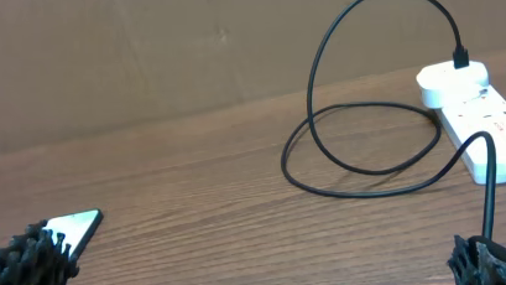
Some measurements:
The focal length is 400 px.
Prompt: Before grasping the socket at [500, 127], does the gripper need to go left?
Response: no

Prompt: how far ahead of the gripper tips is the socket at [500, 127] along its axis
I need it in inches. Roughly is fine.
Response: 10 in

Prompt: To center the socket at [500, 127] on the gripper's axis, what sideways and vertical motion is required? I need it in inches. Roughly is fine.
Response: right 9 in / down 4 in

